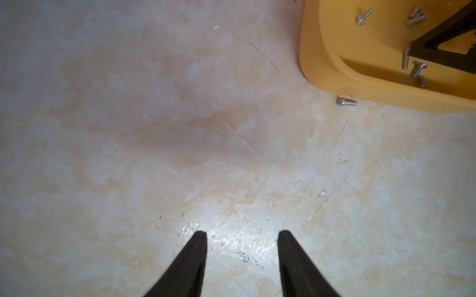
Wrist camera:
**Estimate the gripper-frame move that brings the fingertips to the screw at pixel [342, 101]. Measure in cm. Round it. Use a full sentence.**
Expressed in the hand's own frame, the displacement to the screw at pixel [342, 101] is 13 centimetres to the right, 4 centimetres up and 14 centimetres forward.

